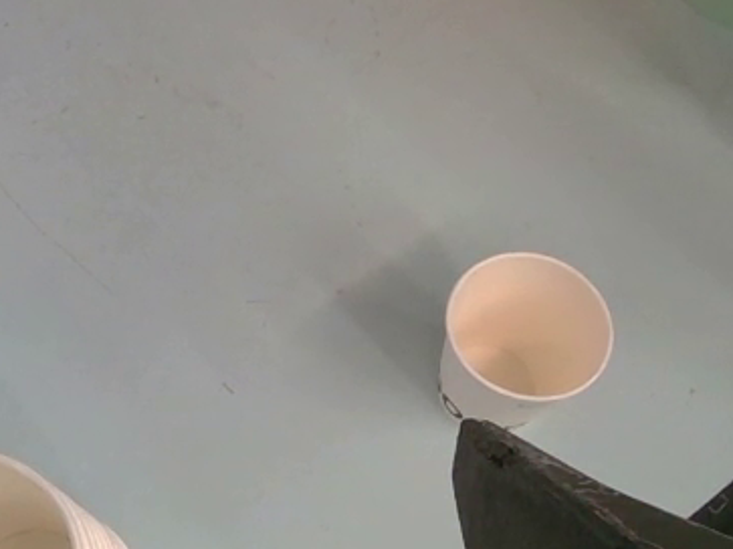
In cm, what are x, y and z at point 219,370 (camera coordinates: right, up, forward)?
(-10.0, -6.5, 57.6)

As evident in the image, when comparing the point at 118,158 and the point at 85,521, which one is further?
the point at 118,158

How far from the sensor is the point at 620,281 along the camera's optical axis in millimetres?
636

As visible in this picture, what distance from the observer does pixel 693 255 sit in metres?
0.650

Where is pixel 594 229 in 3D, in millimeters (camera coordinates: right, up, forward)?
(156, 30, 653)

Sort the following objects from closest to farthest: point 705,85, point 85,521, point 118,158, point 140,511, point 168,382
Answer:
point 85,521 → point 140,511 → point 168,382 → point 118,158 → point 705,85

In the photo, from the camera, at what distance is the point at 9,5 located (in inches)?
27.81

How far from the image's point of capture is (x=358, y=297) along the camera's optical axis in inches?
24.03

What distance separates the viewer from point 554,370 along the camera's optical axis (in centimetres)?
55.8

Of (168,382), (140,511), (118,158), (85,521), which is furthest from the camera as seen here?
(118,158)

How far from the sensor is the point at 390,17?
0.730m

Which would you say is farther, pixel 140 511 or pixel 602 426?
pixel 602 426

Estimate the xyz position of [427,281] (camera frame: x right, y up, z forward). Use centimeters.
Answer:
(3.9, -0.6, 62.2)

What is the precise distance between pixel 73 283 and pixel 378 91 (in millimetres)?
278

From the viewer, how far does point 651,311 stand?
2.057 feet

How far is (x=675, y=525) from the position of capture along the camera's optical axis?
10.2 centimetres

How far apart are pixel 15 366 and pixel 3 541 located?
0.211 m

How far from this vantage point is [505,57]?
0.720 m

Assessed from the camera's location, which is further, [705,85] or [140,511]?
[705,85]

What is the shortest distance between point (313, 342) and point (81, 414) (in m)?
0.164

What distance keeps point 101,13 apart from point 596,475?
0.519 m

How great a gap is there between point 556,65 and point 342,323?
0.913 feet

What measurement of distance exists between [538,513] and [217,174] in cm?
55.9
